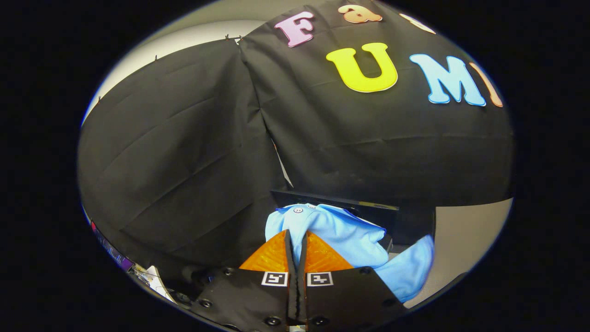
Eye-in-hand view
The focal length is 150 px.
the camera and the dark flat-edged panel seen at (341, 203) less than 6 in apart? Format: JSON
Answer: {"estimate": false}
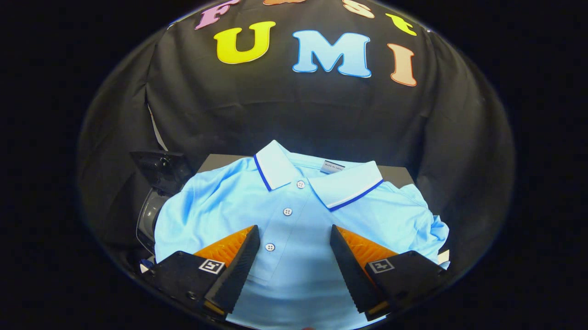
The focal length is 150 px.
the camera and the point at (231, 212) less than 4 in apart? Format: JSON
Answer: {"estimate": false}
